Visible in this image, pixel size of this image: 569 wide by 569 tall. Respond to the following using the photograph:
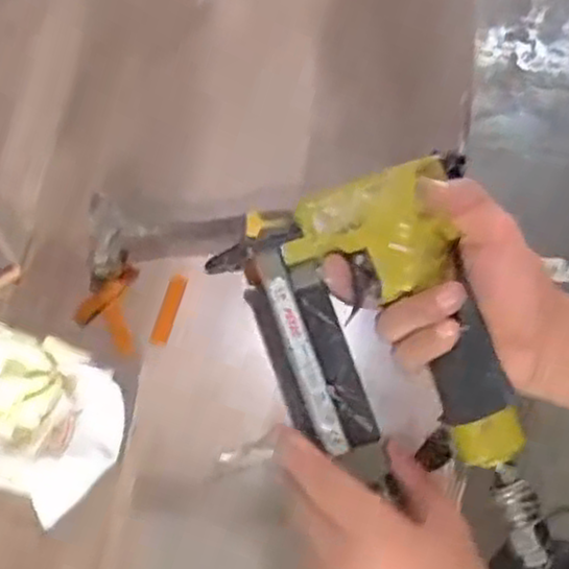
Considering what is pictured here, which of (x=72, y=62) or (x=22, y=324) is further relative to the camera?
(x=72, y=62)

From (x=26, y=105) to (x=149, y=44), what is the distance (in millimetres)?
142

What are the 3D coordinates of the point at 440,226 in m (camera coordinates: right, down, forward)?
(0.085, -0.030, 0.413)

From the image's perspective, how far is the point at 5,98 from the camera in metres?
0.785

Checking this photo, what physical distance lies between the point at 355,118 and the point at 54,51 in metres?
0.319

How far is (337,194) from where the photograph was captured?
409 millimetres

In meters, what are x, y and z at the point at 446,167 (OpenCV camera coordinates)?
(0.090, -0.062, 0.424)

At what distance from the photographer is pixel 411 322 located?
1.335 feet

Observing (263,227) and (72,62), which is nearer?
(263,227)

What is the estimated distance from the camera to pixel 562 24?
2044 mm

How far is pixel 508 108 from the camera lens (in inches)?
75.79

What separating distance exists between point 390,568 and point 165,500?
23.9cm

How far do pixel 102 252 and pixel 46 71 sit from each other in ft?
0.936

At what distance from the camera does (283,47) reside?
819 millimetres

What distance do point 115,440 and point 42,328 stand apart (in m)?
0.170

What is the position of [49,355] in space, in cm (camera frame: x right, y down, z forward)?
(-17.5, 5.5, 55.4)

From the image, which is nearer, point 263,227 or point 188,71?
point 263,227

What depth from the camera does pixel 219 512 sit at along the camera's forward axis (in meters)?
0.533

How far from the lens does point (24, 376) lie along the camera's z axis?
1.761 feet

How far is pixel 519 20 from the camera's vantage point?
2017 millimetres

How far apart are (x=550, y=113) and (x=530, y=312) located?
5.508 ft
